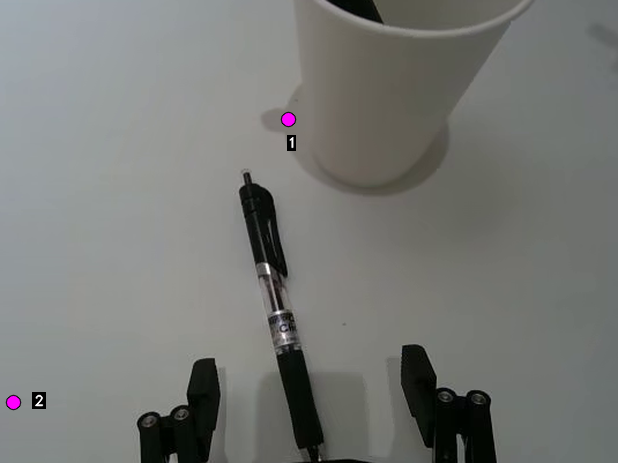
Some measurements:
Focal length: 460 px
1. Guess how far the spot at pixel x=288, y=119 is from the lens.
25.2 cm or so.
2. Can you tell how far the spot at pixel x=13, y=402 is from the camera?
18.7 cm, roughly.
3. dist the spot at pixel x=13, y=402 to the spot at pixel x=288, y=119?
It comes to 18.7 cm.
